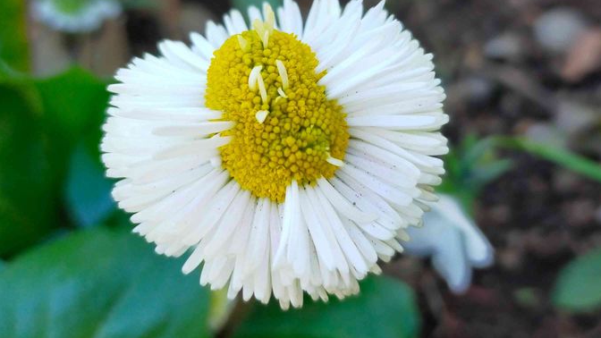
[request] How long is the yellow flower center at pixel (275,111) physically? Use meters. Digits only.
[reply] 0.019
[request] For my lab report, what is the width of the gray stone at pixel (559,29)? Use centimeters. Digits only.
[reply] 1.1
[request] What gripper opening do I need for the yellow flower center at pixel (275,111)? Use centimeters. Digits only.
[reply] 1.3
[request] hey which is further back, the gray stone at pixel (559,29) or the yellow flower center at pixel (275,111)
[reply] gray stone
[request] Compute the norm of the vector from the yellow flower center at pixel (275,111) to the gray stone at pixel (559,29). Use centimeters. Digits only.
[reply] 13.2
